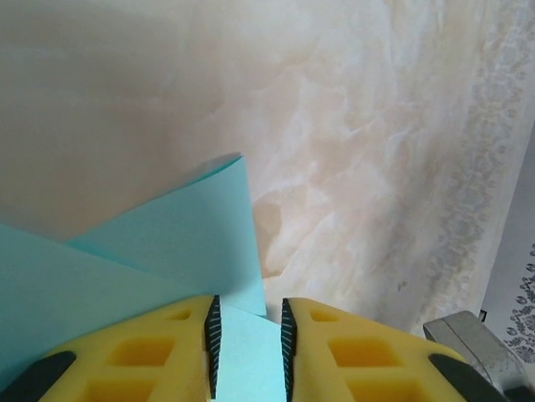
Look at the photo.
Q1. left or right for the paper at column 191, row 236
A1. left

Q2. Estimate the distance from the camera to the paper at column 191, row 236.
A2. roughly 8.6 cm

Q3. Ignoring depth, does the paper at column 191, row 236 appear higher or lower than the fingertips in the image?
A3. higher

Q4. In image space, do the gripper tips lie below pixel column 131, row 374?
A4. no

